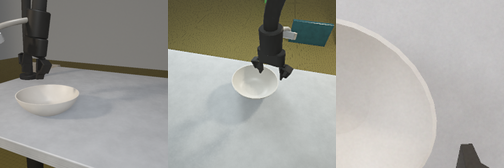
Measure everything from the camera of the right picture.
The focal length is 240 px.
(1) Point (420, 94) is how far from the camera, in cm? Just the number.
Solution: 17.7
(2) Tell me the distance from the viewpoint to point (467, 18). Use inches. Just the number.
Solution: 7.8
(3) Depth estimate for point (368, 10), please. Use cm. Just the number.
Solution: 18.4
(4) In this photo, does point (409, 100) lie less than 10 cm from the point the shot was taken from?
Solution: No.
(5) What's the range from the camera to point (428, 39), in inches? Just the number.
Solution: 8.0
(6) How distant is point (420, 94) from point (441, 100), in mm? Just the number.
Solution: 60
